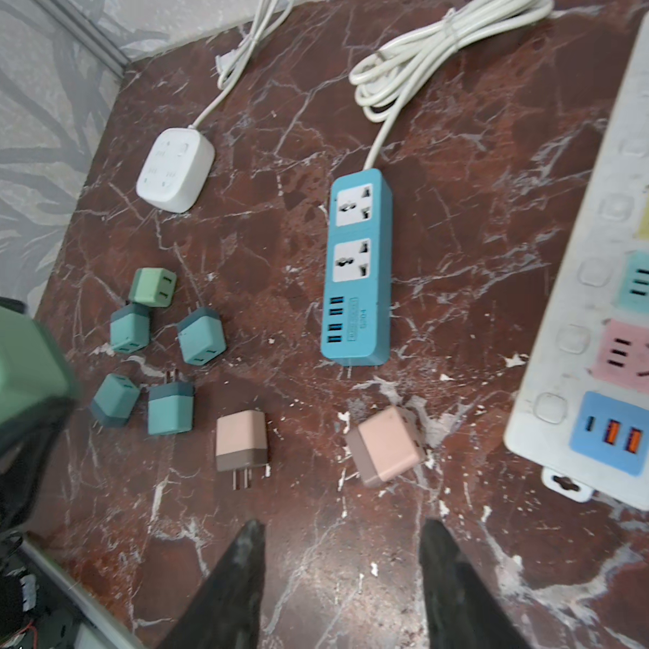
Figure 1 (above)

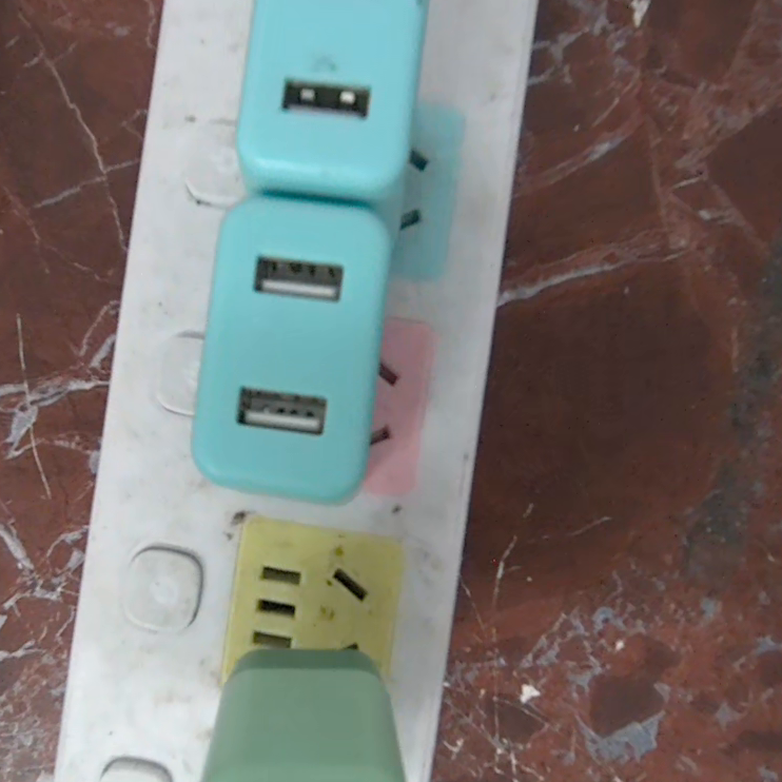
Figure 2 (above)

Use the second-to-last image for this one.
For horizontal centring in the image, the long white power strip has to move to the left.
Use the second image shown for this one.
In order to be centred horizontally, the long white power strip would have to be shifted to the right.
